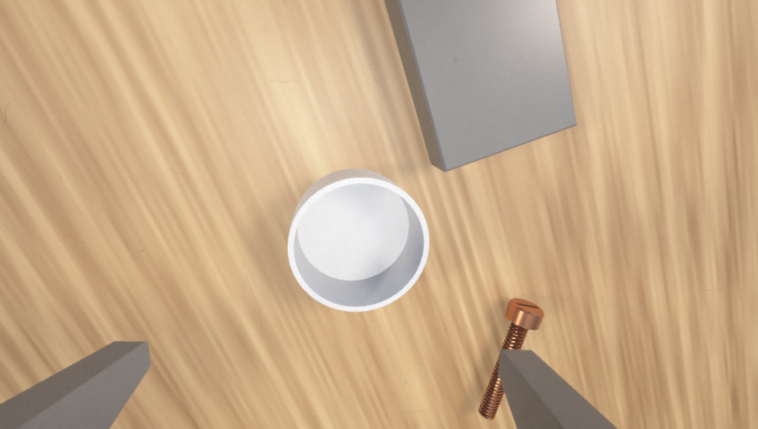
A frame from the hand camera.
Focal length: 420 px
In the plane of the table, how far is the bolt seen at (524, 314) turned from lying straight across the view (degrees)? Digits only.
75

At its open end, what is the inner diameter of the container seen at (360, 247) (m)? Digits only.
0.046

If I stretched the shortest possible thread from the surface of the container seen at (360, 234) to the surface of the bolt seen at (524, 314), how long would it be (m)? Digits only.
0.051

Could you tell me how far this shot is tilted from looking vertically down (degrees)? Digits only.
18

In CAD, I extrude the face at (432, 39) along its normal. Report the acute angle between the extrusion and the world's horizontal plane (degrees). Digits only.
90

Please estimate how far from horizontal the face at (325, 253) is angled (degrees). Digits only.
0

